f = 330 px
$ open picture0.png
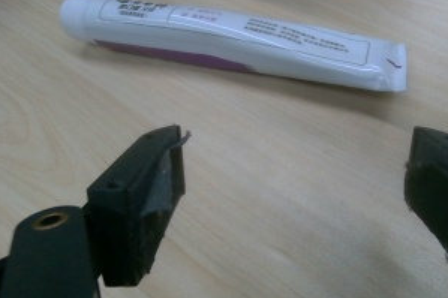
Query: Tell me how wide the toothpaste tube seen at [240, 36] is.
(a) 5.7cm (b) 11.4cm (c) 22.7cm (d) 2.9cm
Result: (d) 2.9cm
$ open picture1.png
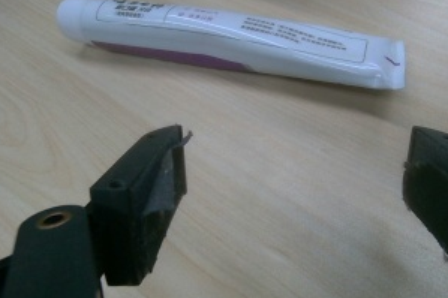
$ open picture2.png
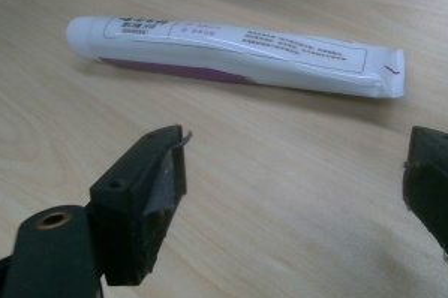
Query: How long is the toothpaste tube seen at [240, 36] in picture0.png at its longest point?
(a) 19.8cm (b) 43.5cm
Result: (a) 19.8cm
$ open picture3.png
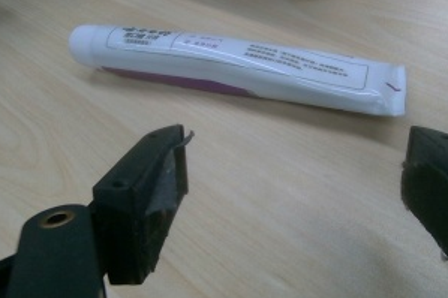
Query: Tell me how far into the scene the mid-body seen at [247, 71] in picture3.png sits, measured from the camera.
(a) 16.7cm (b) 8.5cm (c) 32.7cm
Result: (a) 16.7cm
